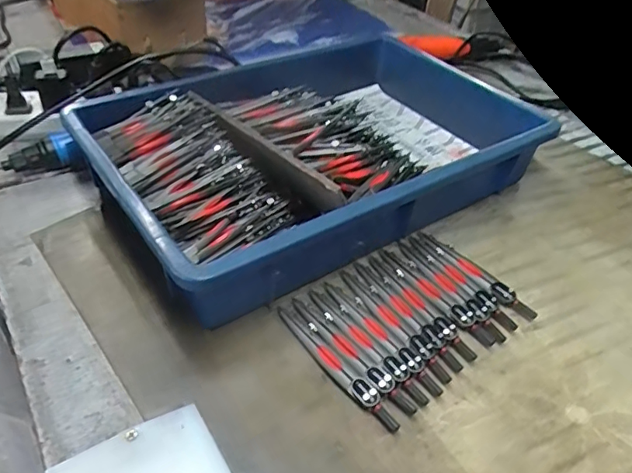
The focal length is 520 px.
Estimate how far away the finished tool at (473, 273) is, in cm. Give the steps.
Edges: (422, 232), (534, 319)
Real size across the view ≈ 12.8 cm
Size in the image = √((534 - 422)² + (319 - 232)²) = 142 px
Depth = focal length · real size / size in the image = 520 · 12.8 / 142 = 46.9 cm
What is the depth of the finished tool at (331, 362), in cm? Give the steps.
Edges: (277, 313), (399, 428)
Real size across the view ≈ 12.3 cm
Size in the image = √((399 - 277)² + (428 - 313)²) = 168 px
Depth = focal length · real size / size in the image = 520 · 12.3 / 168 = 38.1 cm
